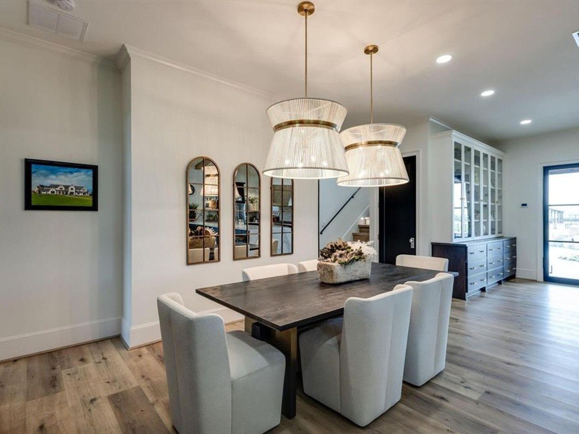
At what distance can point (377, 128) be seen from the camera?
8.47ft

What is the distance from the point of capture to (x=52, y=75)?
9.75 ft

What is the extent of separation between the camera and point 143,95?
312cm

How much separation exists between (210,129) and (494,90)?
349 centimetres

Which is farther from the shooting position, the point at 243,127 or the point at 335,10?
the point at 243,127

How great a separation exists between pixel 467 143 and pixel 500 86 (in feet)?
5.11

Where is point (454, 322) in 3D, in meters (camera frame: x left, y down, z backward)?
(-1.95, 1.25, -3.85)

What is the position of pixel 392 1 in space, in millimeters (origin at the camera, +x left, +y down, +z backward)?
(-758, -1582, -2376)

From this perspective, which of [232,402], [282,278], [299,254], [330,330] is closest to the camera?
[232,402]

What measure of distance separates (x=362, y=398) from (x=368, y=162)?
1.67 meters

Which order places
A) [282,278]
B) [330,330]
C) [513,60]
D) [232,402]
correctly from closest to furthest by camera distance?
[232,402]
[330,330]
[282,278]
[513,60]

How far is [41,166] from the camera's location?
2.89 meters

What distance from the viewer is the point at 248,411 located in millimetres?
1750

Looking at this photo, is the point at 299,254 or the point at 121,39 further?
the point at 299,254

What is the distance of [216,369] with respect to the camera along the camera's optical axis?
158 centimetres

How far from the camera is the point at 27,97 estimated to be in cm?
285

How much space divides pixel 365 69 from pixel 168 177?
7.76 feet

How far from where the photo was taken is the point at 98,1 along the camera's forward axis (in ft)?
7.82

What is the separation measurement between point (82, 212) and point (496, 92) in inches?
195

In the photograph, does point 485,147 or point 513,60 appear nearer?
point 513,60

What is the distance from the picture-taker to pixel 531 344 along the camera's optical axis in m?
3.19

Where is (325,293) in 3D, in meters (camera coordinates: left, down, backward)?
(-0.25, 0.54, -2.24)

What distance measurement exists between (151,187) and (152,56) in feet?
4.20
